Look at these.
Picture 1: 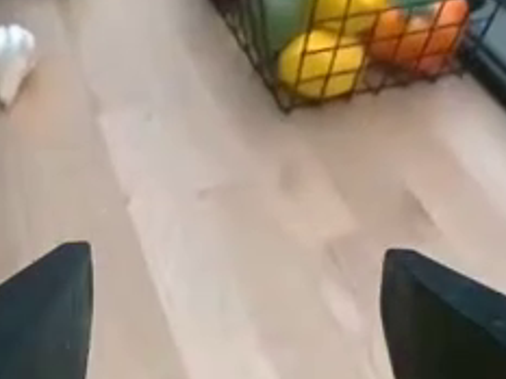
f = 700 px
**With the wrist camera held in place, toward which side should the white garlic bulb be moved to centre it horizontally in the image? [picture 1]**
Right.

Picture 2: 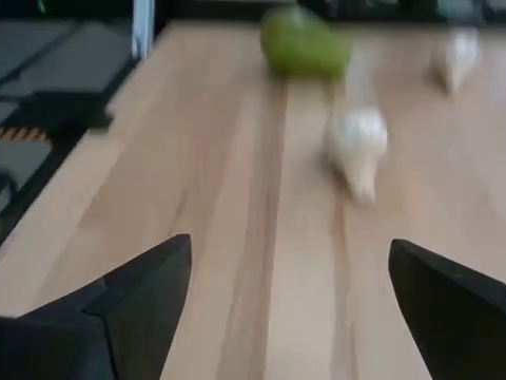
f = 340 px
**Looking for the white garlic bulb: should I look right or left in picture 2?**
Right.

